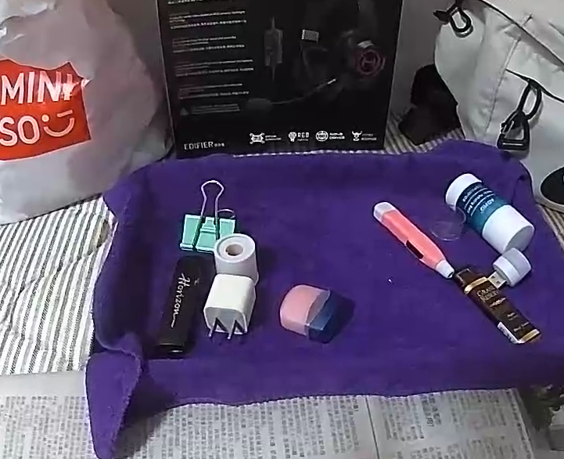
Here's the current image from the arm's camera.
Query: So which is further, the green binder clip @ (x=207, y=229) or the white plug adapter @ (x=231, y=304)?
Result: the green binder clip
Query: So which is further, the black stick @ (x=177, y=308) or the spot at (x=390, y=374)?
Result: the black stick @ (x=177, y=308)
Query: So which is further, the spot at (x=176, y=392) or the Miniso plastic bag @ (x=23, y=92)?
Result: the Miniso plastic bag @ (x=23, y=92)
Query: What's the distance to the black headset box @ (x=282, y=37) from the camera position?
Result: 40.5 centimeters
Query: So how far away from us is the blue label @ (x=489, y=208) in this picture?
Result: 35.9 centimeters
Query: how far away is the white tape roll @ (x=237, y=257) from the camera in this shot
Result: 32.2 centimeters
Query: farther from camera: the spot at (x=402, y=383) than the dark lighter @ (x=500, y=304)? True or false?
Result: false
